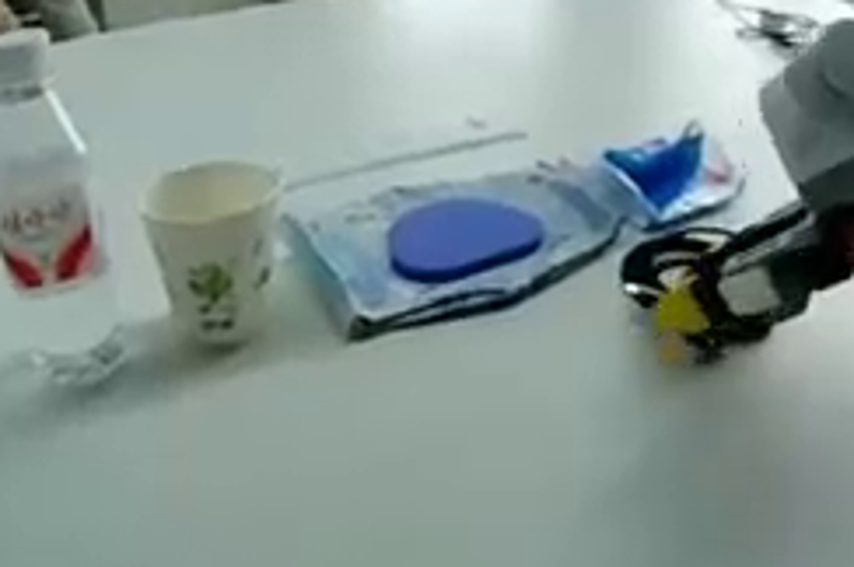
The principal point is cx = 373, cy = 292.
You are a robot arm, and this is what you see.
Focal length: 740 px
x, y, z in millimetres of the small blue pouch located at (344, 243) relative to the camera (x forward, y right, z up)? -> 453, -47, 37
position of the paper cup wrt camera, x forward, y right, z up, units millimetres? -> 346, -99, 21
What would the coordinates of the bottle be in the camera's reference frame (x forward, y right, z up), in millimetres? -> 286, -167, 60
